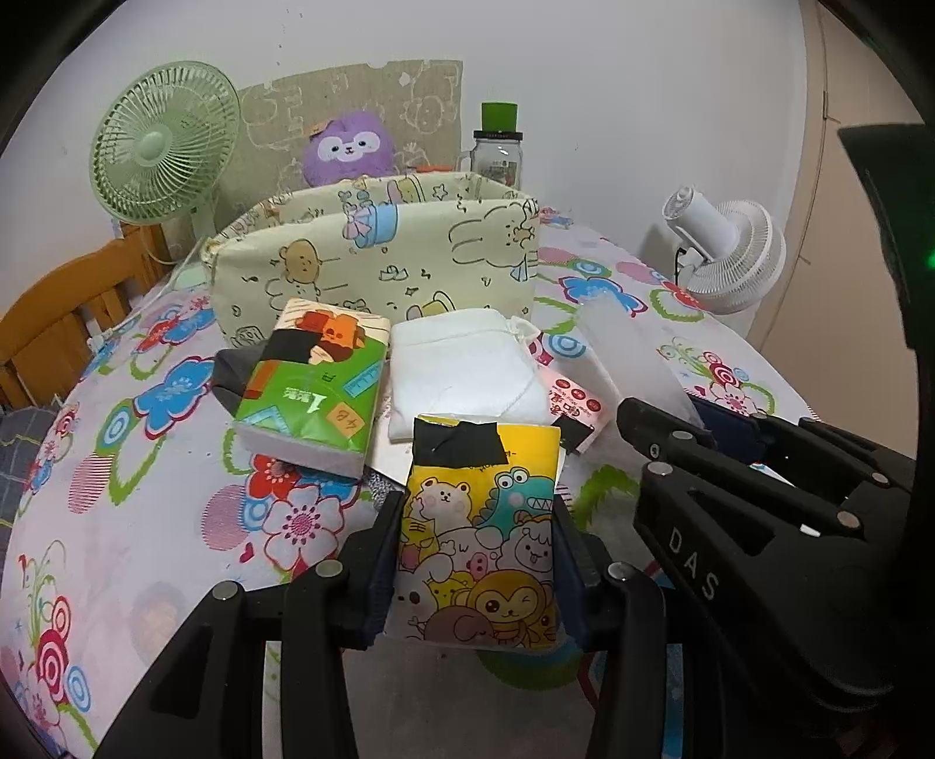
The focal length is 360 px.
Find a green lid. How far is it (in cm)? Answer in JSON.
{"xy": [498, 117], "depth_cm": 38.1}
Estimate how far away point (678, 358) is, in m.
0.238
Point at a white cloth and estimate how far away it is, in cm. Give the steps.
Position in the image: (462, 365)
Opposite edges: (390, 380), (536, 363)
Apparent size = sqrt((536 - 390)^2 + (380 - 363)^2) = 147 px
Physical size ≈ 6.9 cm
Distance = focal length * physical size / apparent size = 360 * 6.9 / 147 = 16.9 cm
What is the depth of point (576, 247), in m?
0.403
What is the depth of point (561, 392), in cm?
19.4
